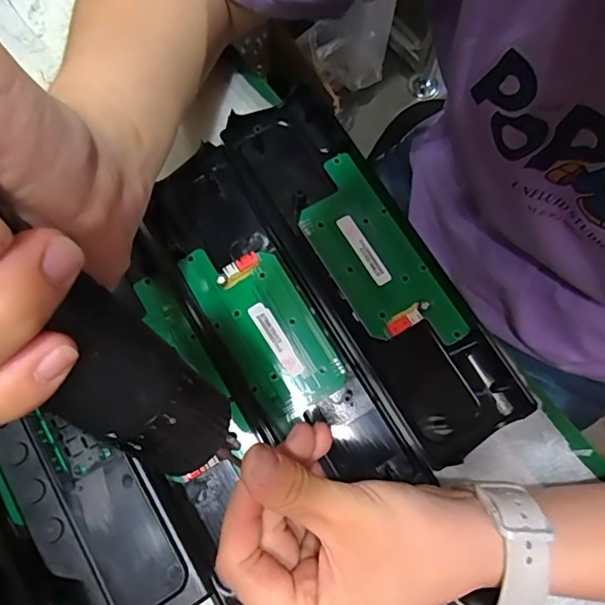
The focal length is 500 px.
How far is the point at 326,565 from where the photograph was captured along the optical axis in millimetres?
195

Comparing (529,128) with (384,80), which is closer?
(529,128)

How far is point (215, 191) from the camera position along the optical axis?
1.055 ft

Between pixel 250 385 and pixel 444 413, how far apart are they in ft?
0.378

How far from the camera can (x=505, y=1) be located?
0.769ft

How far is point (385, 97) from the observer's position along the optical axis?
1.206 m

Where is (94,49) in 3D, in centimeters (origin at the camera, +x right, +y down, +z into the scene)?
(-8.2, -10.0, 19.7)

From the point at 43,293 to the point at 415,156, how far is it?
418 mm

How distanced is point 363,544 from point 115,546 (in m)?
0.131

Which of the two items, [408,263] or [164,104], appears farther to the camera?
[408,263]

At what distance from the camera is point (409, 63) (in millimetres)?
1213

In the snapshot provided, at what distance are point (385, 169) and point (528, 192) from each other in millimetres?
242

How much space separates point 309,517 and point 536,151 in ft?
0.754

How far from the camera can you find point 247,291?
0.985 feet

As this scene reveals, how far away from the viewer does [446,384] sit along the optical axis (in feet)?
0.975

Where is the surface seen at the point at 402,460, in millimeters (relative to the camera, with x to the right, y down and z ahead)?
(58, 92, 287)

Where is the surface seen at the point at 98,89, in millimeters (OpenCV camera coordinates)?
(-72, -75, 174)

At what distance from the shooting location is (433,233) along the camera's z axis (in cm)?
46.1

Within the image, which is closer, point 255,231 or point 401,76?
point 255,231

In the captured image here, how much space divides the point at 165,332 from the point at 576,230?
259mm

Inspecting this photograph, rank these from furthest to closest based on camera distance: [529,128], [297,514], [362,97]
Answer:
[362,97]
[529,128]
[297,514]

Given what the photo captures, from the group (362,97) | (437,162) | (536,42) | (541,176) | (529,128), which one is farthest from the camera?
(362,97)

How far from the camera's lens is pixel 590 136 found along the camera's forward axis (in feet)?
0.841
